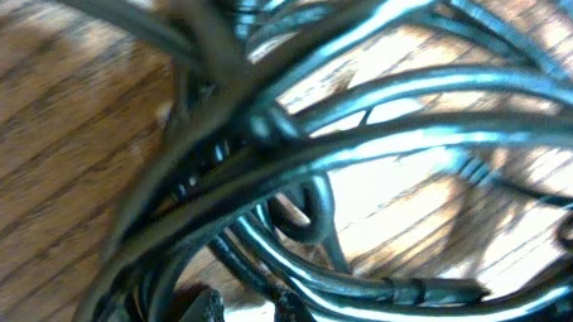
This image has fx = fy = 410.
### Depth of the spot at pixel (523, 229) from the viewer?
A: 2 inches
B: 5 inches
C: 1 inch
B

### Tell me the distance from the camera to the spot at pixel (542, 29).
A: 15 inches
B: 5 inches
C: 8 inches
B

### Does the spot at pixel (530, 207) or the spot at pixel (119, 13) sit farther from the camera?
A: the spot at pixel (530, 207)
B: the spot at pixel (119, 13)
A

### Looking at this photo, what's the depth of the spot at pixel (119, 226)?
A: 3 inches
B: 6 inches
A

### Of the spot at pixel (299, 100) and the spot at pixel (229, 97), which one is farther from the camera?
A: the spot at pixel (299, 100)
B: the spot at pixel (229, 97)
A

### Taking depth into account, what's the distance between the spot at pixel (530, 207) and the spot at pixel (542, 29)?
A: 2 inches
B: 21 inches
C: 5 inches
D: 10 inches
A

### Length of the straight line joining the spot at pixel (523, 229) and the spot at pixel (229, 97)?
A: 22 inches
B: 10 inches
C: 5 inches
C

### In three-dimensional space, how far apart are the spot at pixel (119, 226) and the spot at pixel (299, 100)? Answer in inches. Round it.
2 inches

